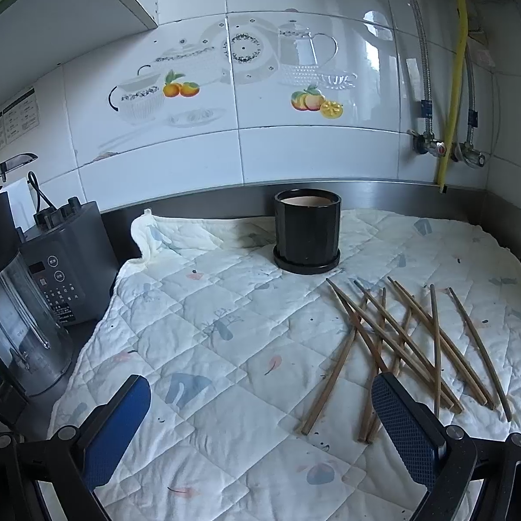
Query: From this photo, how wide is the black holder cup?
Result: 9.7 centimeters
Query: please estimate depth for the white quilted cloth
Result: 31.0 centimeters
Query: If I drew a straight line from the white quilted cloth @ (233, 341) to the black holder cup @ (306, 214), how long would it be?
Result: 20.1 centimeters
